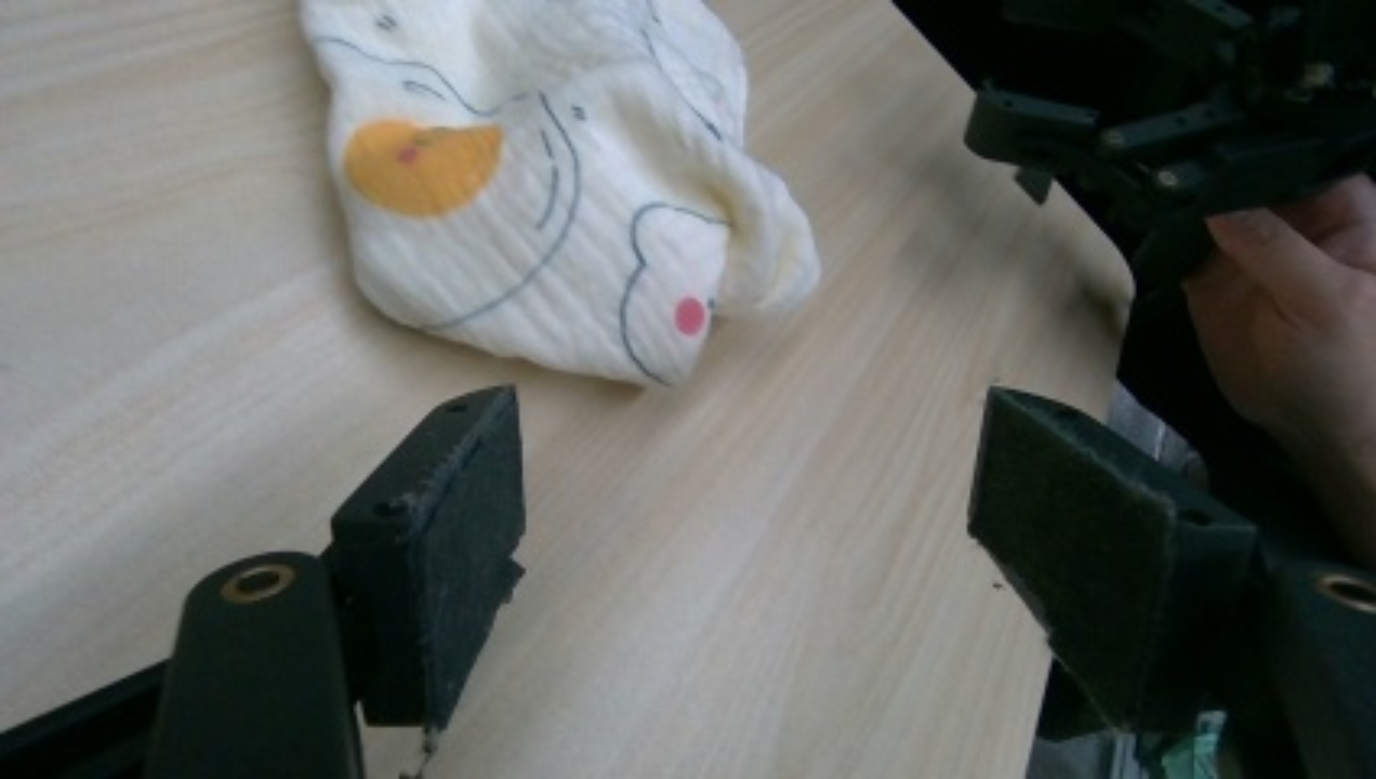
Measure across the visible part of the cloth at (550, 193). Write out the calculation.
True span ~ 10.4 cm
Opposite edges: (339, 193), (786, 193)
Span in pixels = 786 - 339 = 447 px
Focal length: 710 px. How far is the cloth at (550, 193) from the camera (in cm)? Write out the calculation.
Distance from the camera = focal length * true span / span in pixels = 710 * 10.4 / 447 = 16.5 cm
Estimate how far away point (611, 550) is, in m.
0.168
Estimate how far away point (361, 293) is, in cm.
16.3
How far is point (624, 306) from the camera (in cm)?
15.9
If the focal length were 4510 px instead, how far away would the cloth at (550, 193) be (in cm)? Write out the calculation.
Distance from the camera = focal length * true span / span in pixels = 4510 * 10.4 / 447 = 104.9 cm
